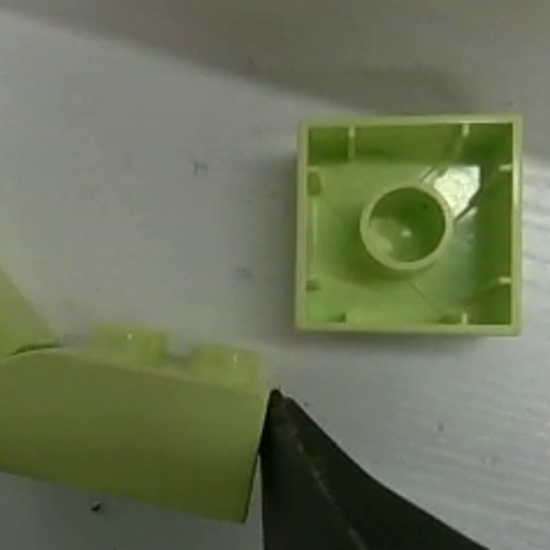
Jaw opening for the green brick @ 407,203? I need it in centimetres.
About 3.1 centimetres
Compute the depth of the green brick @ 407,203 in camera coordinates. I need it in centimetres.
About 13.5 centimetres
